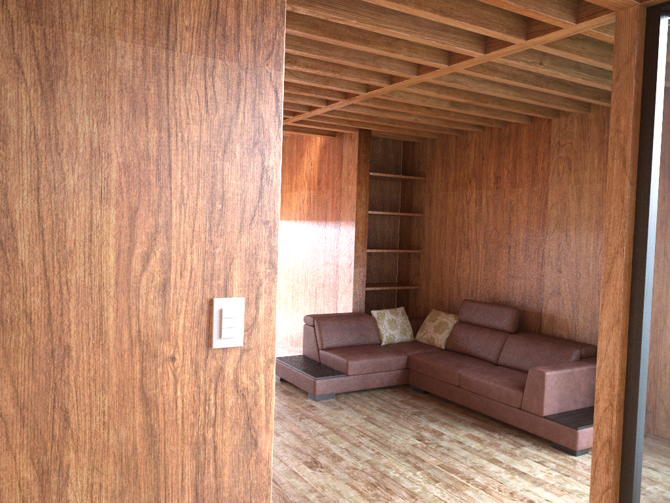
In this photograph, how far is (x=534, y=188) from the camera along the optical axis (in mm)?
4830

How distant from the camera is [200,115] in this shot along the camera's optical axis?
1402 millimetres

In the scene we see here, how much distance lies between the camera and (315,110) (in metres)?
4.64

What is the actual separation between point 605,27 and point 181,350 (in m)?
2.42

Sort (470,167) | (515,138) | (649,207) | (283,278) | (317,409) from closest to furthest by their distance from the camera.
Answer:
(649,207) → (317,409) → (515,138) → (470,167) → (283,278)

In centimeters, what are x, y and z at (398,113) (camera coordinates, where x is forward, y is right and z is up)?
(484, 45, 118)

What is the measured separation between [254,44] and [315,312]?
498 centimetres

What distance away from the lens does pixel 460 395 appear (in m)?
4.44

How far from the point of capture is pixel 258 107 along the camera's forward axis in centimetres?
148

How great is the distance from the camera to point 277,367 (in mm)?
5112

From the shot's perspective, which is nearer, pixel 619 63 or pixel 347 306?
pixel 619 63

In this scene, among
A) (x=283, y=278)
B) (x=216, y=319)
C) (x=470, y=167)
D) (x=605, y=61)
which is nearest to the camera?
(x=216, y=319)

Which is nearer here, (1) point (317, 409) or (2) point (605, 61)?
(2) point (605, 61)

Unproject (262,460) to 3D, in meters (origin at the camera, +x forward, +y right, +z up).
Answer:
(1.54, -0.22, -0.55)

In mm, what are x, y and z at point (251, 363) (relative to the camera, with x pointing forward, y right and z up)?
(1508, -242, -283)

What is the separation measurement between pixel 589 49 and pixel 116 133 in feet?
8.69

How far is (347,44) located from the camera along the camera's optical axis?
2.95 meters

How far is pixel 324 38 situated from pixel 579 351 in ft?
9.26

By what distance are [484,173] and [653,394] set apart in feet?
10.7

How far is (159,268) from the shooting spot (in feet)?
4.50

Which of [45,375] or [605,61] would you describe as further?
[605,61]

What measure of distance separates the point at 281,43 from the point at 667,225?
1710mm

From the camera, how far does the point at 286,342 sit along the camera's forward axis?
22.4 feet
